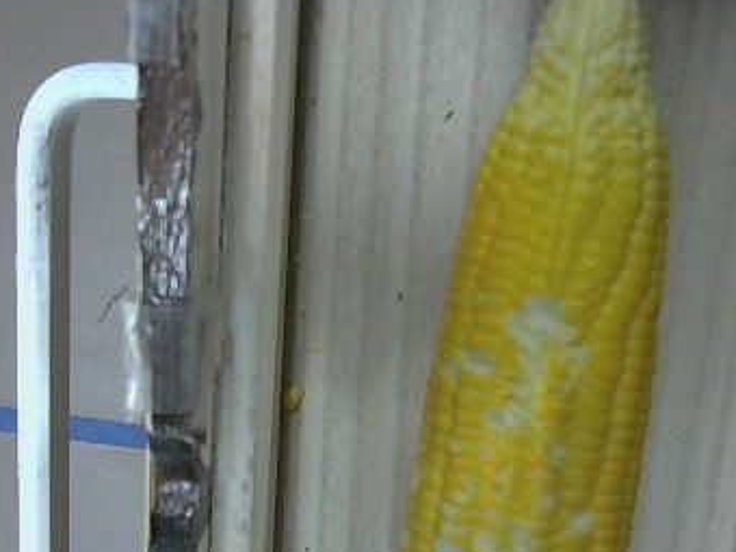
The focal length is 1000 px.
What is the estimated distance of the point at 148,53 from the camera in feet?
0.560

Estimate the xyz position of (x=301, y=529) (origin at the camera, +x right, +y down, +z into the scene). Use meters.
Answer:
(-0.017, 0.064, 0.254)

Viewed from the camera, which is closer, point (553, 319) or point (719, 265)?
point (553, 319)

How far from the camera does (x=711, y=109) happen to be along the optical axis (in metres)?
0.231

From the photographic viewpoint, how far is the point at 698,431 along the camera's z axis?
0.801 ft

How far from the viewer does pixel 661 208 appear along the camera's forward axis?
0.203 m

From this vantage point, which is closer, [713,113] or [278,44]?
[278,44]

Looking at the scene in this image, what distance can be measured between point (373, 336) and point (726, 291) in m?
0.086

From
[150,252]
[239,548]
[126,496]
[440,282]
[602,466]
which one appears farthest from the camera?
[126,496]

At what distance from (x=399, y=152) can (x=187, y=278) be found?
76mm

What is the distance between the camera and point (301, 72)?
0.237 m

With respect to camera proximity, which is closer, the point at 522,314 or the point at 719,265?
the point at 522,314

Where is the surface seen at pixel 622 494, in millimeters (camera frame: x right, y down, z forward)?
(53, 45, 206)

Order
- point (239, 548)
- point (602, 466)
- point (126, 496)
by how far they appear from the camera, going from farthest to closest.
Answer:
point (126, 496) > point (239, 548) > point (602, 466)

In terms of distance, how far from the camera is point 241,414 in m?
0.216

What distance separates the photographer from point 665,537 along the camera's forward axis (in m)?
0.250

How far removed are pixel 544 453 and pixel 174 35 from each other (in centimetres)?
10.5

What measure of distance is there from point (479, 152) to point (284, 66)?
5.4 centimetres

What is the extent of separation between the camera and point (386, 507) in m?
0.252

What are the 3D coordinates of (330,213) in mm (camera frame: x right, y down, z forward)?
(-9, -15, 243)

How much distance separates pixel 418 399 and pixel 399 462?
17mm

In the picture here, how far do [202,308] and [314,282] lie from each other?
0.059m

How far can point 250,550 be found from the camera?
225 mm
